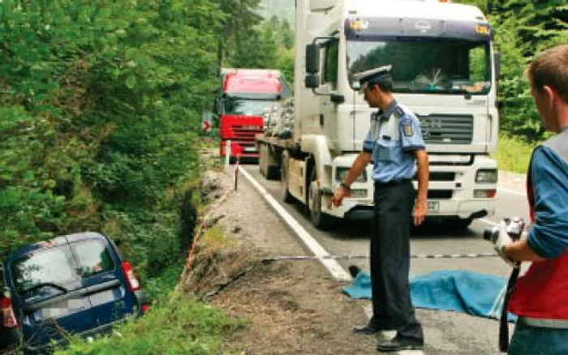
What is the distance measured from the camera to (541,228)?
2.46m

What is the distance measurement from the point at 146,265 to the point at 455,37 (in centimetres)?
804

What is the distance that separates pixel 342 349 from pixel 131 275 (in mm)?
4539

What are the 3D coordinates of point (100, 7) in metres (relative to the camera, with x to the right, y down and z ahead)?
(-2.22, -2.05, 8.67)

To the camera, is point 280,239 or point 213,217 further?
point 213,217

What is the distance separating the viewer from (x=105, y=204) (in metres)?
14.2

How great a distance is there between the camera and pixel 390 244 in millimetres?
5320

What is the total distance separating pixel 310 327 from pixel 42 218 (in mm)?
5888

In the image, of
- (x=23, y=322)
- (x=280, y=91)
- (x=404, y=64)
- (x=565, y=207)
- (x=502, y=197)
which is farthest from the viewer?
(x=280, y=91)

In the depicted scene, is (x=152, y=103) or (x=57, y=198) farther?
(x=152, y=103)

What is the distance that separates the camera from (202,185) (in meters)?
19.0

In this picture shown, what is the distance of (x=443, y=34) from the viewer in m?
10.1

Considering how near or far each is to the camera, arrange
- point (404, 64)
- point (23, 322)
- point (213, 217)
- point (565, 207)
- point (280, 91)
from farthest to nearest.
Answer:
point (280, 91) > point (213, 217) > point (404, 64) > point (23, 322) > point (565, 207)

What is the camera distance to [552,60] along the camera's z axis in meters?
2.49

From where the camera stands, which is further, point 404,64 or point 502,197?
point 502,197

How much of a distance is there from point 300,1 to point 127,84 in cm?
415

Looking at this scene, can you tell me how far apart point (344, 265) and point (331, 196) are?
6.56ft

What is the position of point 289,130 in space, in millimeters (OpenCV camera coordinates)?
(106, -955, 14430)

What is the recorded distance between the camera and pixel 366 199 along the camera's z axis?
10062mm

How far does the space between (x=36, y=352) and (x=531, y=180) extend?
6.95 m

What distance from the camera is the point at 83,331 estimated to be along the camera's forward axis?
8.34 m

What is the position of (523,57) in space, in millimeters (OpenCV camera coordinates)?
(10324, -5188, 30891)

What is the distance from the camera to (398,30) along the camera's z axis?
32.9 feet
